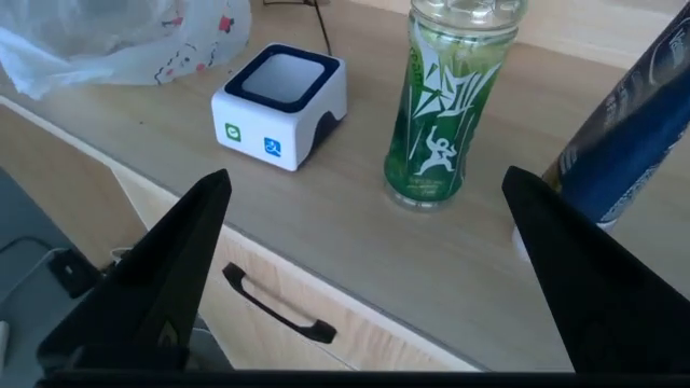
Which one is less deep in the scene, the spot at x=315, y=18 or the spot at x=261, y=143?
The spot at x=261, y=143 is in front.

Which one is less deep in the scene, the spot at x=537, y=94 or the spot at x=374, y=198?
The spot at x=374, y=198 is in front.

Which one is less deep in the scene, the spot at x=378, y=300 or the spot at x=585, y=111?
The spot at x=378, y=300 is in front.

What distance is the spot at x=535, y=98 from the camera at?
Close to 46.4 centimeters.

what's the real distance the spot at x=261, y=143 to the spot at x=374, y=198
Somewhere around 12.4 centimeters.

